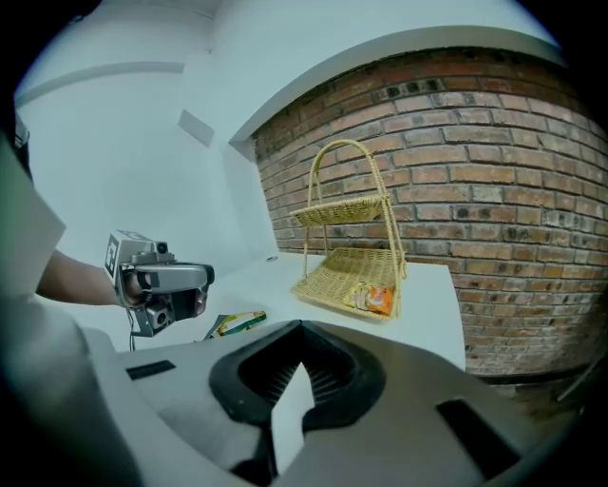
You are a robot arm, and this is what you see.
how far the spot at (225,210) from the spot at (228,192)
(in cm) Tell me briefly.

Around 9.7 cm.

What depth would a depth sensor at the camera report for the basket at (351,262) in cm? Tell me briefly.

Roughly 44.2 cm from the viewpoint.

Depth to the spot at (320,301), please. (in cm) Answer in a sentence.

The camera is 26.7 cm from the spot at (320,301).

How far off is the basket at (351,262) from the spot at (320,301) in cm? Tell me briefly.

Somewhere around 22.0 cm.

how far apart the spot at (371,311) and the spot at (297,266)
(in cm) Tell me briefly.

Roughly 38.4 cm.

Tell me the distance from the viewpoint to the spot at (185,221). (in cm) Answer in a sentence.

The camera is 52.9 cm from the spot at (185,221).

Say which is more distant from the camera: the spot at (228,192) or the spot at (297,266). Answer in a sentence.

The spot at (228,192) is the farther one.

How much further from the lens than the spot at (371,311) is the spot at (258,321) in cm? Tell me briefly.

Estimated 7.4 cm.

